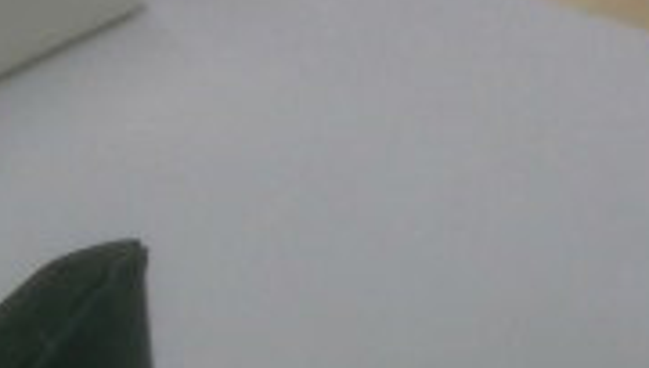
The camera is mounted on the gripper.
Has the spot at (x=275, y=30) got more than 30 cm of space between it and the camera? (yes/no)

yes

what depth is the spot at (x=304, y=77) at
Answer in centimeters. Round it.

About 36 cm.

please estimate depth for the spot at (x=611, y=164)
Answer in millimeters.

296 mm, roughly.

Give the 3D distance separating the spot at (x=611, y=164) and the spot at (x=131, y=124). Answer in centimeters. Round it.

My estimate is 20 cm.

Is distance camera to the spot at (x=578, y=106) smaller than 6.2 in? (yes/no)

no

